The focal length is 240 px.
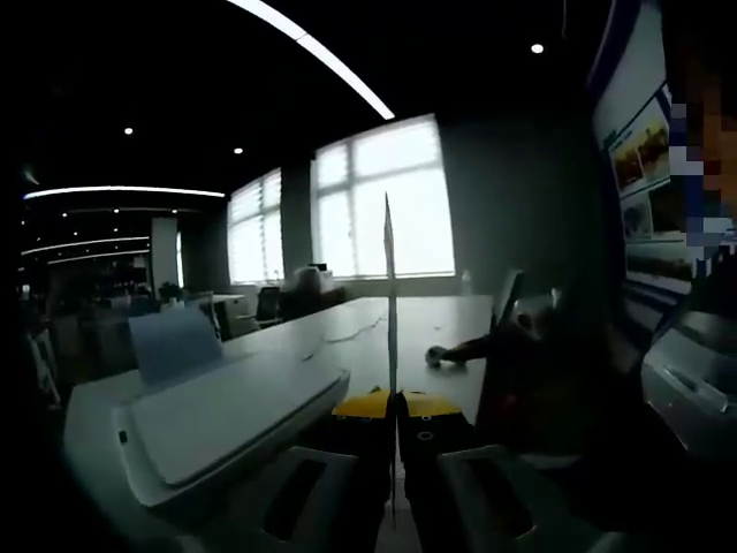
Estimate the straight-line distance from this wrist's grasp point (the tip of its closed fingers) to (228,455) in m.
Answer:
0.22

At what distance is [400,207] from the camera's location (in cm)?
254.2

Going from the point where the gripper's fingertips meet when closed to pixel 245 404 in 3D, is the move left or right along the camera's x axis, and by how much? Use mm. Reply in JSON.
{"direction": "left", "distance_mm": 205}

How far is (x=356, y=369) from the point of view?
0.74 m

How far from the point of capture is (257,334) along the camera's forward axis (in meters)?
1.19

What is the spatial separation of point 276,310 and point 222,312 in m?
1.14

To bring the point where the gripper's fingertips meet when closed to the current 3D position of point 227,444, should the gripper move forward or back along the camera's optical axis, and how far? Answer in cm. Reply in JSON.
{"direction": "forward", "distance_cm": 6.1}

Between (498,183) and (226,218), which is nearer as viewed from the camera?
(498,183)

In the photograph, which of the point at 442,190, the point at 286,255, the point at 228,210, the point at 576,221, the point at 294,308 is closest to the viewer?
the point at 576,221

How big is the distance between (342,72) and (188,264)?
5622 mm

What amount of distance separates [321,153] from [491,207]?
2331 mm

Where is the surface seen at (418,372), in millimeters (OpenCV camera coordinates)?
(94, 276, 678)

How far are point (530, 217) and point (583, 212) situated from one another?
55.7cm

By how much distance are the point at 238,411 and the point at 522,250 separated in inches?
89.02

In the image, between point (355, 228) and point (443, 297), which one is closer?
point (443, 297)

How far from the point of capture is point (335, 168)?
9.433ft

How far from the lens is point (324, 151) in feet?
9.64

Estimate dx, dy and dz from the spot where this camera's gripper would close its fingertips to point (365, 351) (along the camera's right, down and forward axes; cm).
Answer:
(-7.7, 22.4, 76.2)

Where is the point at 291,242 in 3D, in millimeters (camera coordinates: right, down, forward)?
(-1332, -512, 3223)

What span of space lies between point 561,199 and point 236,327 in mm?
4208

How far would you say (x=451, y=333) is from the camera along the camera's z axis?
1013 mm

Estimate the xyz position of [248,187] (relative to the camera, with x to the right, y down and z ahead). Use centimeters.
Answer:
(-253.5, -167.7, 371.1)

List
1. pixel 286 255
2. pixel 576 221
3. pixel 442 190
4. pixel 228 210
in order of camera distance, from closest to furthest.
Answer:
pixel 576 221
pixel 442 190
pixel 286 255
pixel 228 210

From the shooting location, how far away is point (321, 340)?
3.445ft

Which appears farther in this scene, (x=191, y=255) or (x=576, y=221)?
(x=191, y=255)

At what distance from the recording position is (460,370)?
2.154 ft

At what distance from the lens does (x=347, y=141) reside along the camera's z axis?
2.74 meters
